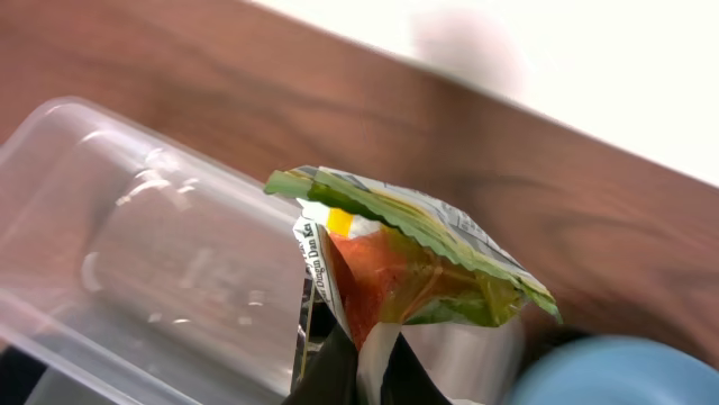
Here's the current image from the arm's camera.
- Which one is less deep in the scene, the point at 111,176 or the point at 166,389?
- The point at 166,389.
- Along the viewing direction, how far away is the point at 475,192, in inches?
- 12.8 in.
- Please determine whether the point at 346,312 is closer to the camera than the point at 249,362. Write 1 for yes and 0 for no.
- 1
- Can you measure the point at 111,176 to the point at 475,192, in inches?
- 12.7 in.
